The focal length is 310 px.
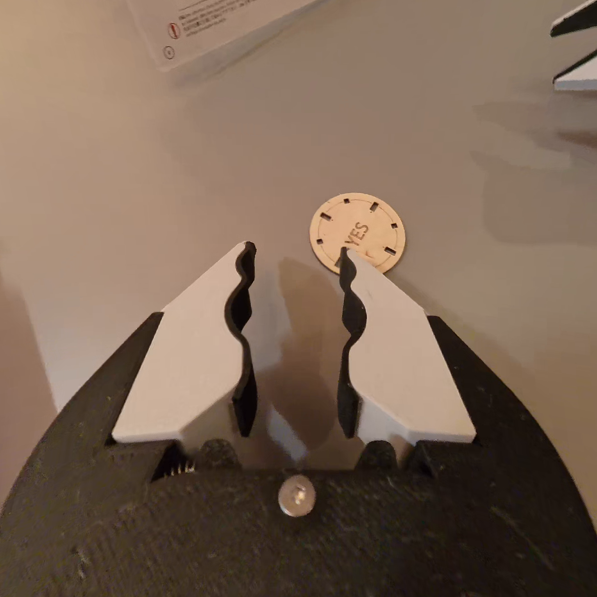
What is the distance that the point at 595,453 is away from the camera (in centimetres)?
14.5

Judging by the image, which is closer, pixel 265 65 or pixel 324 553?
pixel 324 553

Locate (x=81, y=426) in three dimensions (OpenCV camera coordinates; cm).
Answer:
(-4.4, 2.5, 6.6)

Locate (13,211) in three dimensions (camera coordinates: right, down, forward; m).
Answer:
(-0.163, -0.051, 0.180)

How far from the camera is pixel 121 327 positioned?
0.531 feet

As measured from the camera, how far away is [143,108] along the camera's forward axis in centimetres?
20.1

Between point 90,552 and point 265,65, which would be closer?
point 90,552

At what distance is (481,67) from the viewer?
0.694ft

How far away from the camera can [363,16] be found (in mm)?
226

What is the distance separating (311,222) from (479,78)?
0.17m

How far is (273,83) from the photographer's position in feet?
0.68

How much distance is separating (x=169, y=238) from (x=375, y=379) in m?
0.14

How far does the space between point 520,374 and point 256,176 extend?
0.581ft

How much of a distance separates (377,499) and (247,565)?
21 millimetres

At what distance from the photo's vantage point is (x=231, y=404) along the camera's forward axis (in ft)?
0.23

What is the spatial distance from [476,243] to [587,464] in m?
0.11

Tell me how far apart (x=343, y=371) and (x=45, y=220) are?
0.19 meters

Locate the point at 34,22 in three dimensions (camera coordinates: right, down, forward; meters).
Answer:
(-0.195, -0.204, 0.223)

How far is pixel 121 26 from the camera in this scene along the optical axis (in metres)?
0.22

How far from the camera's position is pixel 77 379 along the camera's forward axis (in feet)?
0.51
